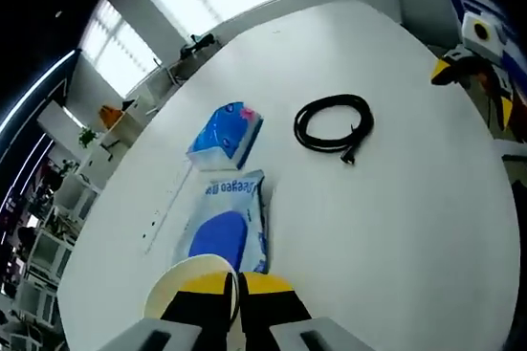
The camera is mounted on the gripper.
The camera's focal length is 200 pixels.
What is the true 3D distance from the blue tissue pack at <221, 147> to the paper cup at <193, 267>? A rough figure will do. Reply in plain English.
distance from the blue tissue pack at <221, 147> to the paper cup at <193, 267> is roughly 23 centimetres
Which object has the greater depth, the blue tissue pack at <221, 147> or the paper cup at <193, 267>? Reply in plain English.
Comparing the paper cup at <193, 267> and the blue tissue pack at <221, 147>, the more distant object is the blue tissue pack.
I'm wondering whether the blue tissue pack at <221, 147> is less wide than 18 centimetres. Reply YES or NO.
YES.
